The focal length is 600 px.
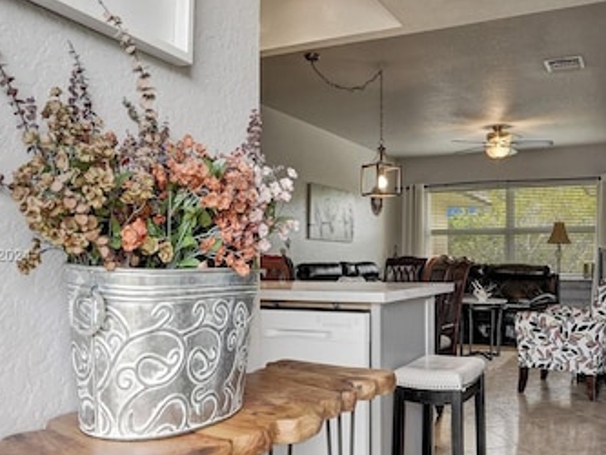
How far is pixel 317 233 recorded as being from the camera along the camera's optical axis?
733 cm

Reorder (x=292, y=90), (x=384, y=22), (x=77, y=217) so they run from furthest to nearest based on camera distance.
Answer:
(x=292, y=90), (x=384, y=22), (x=77, y=217)

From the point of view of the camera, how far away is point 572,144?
7.95m

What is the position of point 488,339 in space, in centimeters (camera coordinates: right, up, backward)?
(235, -142, -733)

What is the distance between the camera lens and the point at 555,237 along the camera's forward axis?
7974mm

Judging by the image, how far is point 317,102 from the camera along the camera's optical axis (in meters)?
6.40

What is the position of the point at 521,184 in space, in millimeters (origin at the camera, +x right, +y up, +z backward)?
(3231, 629, -8608)

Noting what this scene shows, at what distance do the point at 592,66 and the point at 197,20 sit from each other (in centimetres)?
442

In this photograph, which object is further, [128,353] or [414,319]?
[414,319]

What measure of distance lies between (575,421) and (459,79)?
3091 millimetres

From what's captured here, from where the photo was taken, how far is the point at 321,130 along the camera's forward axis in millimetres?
7643

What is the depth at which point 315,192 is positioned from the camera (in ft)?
24.1

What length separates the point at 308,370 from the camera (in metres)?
1.27

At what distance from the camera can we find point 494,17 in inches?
110

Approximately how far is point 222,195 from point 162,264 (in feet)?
0.43

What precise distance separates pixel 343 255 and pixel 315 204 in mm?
1009

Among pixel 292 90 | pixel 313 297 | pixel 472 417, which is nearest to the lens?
pixel 313 297

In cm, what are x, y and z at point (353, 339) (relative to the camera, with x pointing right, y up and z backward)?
(20, -42, -225)

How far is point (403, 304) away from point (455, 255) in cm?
702

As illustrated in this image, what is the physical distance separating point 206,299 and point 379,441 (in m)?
1.62

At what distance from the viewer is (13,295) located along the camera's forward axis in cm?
97

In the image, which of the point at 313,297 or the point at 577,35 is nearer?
the point at 313,297
